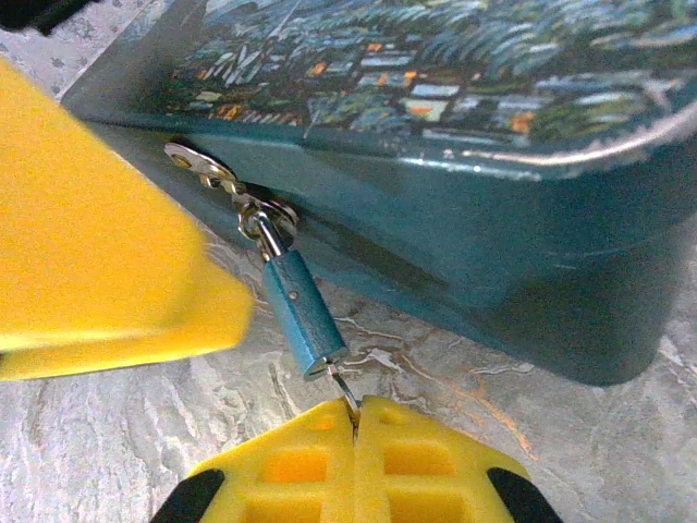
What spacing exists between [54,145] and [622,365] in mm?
98

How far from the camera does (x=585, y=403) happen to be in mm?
92

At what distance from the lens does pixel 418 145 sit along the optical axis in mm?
48

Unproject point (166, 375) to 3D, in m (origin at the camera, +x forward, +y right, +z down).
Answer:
(0.158, -0.069, 0.042)

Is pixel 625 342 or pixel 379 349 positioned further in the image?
pixel 379 349

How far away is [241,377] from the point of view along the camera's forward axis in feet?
0.463

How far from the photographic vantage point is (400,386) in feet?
0.374

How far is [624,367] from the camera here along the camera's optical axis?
8.3 cm

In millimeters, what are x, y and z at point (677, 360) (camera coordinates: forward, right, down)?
(89, 69, 21)

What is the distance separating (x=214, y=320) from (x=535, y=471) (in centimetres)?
8.0

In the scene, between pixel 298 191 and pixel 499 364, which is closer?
pixel 298 191

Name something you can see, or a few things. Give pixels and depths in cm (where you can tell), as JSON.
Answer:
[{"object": "padlock", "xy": [303, 311], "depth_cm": 7.9}, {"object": "key", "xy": [344, 390]}, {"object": "hasp", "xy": [199, 166], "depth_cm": 8.8}, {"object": "shackle", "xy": [265, 231], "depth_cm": 8.4}]

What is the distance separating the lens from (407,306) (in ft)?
0.374

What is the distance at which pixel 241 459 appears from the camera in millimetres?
67

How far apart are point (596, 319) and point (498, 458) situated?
1.04 inches

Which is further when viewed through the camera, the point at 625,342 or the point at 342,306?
the point at 342,306

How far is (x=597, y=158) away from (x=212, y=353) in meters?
0.142

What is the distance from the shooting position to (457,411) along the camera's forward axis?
10.4cm
